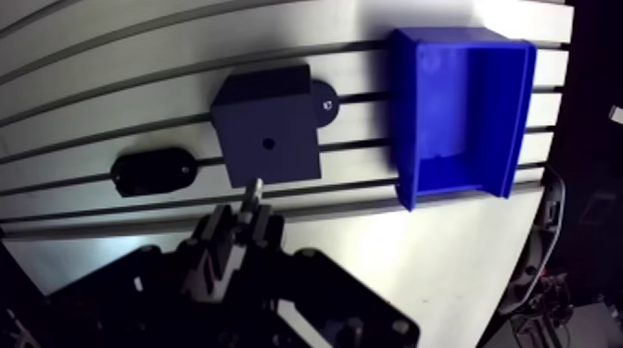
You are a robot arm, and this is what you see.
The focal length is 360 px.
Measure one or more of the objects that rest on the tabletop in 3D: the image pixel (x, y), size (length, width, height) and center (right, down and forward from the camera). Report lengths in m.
blue plastic bin: [459, 104], [0.164, 0.110, 0.072], [0.128, -0.048, 0.293] m
black oval plastic part: [165, 170], [0.099, 0.038, 0.021], [-0.166, -0.003, 0.344] m

